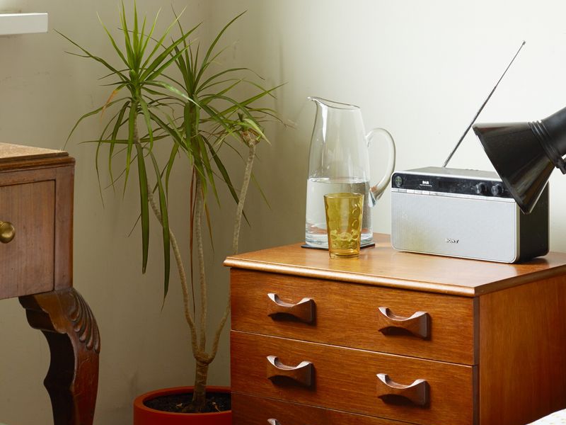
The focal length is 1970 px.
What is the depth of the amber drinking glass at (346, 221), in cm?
392.0
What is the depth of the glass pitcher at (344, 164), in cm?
399.1
